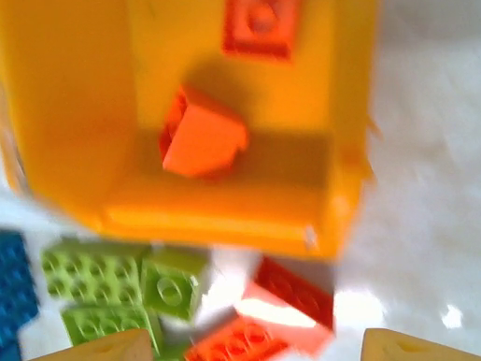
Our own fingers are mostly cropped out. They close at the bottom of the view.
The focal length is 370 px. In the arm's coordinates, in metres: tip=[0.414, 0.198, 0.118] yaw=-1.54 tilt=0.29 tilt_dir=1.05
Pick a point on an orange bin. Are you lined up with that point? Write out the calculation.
Orange bin: at (67, 101)
Where the gripper would land: (292, 248)
Gap right in the image ≈ -0.087 m
Gap up in the image ≈ 0.060 m
Image right, in the arm's axes = (cos(yaw), sin(yaw)) = (cos(-1.54), sin(-1.54)) = (0.031, -1.000)
Image up, in the arm's axes = (-sin(yaw), cos(yaw)) = (1.000, 0.031)
Move = gap right × image right + gap up × image up = -0.087 × (0.031, -1.000) + 0.060 × (1.000, 0.031) = (0.057, 0.089) m
Goal = tip + move = (0.414, 0.198) + (0.057, 0.089) = (0.471, 0.287) m
Distance to move = √(0.057² + 0.089²) = 0.106 m
Lined up (within 0.02 m)? 0.106 ≥ 0.02, so no
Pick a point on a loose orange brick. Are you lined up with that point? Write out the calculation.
Loose orange brick: at (235, 344)
Where the gripper would land: (292, 248)
Gap right in the image ≈ -0.036 m
Gap up in the image ≈ -0.079 m
Image right, in the arm's axes = (cos(yaw), sin(yaw)) = (cos(-1.54), sin(-1.54)) = (0.031, -1.000)
Image up, in the arm's axes = (-sin(yaw), cos(yaw)) = (1.000, 0.031)
Move = gap right × image right + gap up × image up = -0.036 × (0.031, -1.000) + (-0.079) × (1.000, 0.031) = (-0.080, 0.034) m
Goal = tip + move = (0.414, 0.198) + (-0.080, 0.034) = (0.334, 0.232) m
Distance to move = √((-0.080)² + 0.034²) = 0.087 m
Lined up (within 0.02 m)? 0.087 ≥ 0.02, so no
